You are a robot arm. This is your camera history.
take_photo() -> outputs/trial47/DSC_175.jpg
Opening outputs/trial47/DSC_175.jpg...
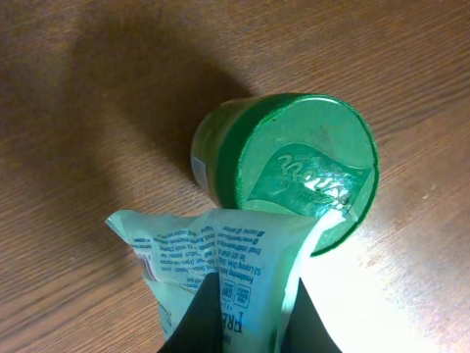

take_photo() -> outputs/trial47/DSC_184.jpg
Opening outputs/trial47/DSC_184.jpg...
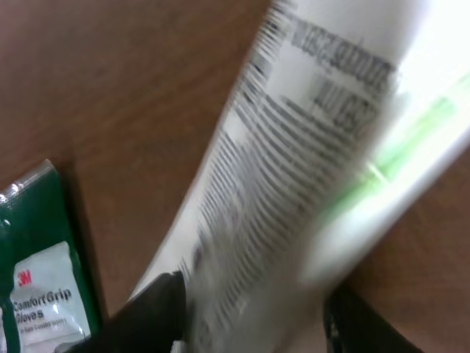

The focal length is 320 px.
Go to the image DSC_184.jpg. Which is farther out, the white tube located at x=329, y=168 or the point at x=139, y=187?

the point at x=139, y=187

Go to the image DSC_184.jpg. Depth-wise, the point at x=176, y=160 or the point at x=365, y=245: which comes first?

the point at x=365, y=245

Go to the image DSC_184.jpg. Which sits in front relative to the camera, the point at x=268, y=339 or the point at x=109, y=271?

the point at x=268, y=339

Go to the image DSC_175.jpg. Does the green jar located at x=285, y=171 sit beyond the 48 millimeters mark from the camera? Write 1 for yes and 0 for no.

1

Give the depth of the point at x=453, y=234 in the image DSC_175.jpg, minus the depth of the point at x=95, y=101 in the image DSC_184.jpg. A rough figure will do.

115 millimeters

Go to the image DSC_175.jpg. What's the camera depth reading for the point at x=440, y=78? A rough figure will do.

245 millimeters

